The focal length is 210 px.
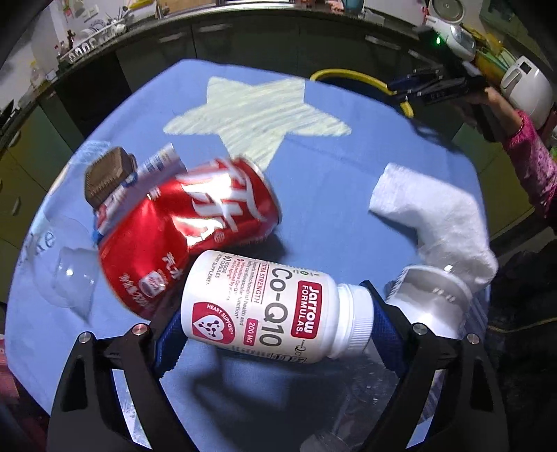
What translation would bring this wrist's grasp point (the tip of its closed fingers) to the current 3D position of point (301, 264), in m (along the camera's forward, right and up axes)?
(0.033, 0.020, 0.008)

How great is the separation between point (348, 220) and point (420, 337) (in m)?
0.13

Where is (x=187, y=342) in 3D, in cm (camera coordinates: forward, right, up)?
(13.5, -6.7, -8.5)

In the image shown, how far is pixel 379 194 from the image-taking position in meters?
0.17

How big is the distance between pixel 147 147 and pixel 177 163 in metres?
0.09

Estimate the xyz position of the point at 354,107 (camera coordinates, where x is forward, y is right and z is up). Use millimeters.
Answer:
(254, 111, 174)

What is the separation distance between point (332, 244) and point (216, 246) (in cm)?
9.8

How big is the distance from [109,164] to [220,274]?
198 millimetres

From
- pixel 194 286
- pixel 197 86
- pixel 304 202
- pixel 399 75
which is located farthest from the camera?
pixel 399 75

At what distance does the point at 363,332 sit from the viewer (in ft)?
0.27

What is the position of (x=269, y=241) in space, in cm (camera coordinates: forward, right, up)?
(17.0, -0.5, -0.9)

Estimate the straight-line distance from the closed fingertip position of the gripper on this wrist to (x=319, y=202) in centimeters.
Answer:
9.0

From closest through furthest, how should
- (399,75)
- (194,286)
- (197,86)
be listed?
(194,286) → (197,86) → (399,75)

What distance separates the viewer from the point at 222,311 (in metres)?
0.08

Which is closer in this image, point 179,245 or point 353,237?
point 179,245

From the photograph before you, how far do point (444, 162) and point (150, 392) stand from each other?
14.10 inches

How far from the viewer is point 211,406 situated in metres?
0.11

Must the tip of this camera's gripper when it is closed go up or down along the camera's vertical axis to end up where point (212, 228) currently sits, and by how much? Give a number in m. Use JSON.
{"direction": "up", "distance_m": 0.035}

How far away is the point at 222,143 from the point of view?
21.4cm

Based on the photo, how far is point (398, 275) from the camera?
0.523ft

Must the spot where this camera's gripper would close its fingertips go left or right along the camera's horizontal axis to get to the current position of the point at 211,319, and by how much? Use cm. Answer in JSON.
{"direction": "left", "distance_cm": 2.6}

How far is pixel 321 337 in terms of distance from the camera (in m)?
0.08

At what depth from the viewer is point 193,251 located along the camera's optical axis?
0.10 metres

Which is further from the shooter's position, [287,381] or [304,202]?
[304,202]

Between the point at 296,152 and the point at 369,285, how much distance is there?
156mm

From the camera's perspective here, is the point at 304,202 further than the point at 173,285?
Yes

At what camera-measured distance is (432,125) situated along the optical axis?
30.37 inches
